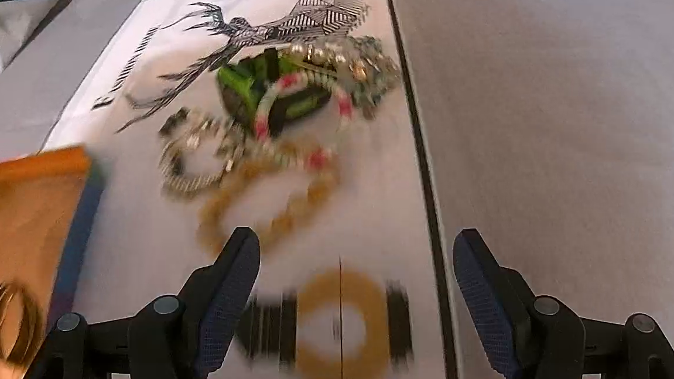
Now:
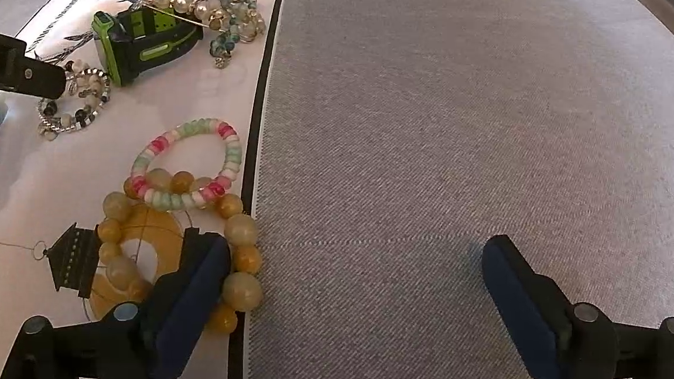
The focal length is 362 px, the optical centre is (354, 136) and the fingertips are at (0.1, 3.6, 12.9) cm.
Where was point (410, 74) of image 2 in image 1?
[541, 121]
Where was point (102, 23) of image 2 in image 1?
[236, 76]
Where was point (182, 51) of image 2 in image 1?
[322, 102]
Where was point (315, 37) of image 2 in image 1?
[447, 83]
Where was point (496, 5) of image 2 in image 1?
[587, 37]
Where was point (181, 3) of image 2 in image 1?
[318, 53]
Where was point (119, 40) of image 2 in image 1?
[262, 99]
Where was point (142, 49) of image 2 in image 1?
[288, 105]
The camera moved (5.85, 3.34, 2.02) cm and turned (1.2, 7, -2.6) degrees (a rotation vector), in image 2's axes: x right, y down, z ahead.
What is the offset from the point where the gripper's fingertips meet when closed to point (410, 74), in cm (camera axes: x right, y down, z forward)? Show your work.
In image 1: (541, 121)
Lens distortion: too large to triangulate
Estimated depth: about 18.7 cm
Right of the camera = (x - centre x) * depth / focal length = (410 - 354) * 18.7 / 362 = 2.9 cm
Down from the camera = (y - centre y) * depth / focal length = (74 - 136) * 18.7 / 362 = -3.2 cm
From the fingertips = (right, down, depth) - fingertips = (2.9, -3.2, 18.7) - (0.1, 3.6, 12.9) = (2.8, -6.8, 5.8) cm
Between the fingers? no
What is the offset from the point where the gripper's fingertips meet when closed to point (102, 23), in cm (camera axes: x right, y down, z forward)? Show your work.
In image 1: (236, 76)
Lens distortion: too large to triangulate
Estimated depth: about 16.1 cm
Right of the camera: about -14.3 cm
Down from the camera: about -6.4 cm
From the fingertips = (right, down, depth) - fingertips = (-14.3, -6.4, 16.1) - (0.1, 3.6, 12.9) = (-14.4, -10.0, 3.2) cm
Between the fingers? no
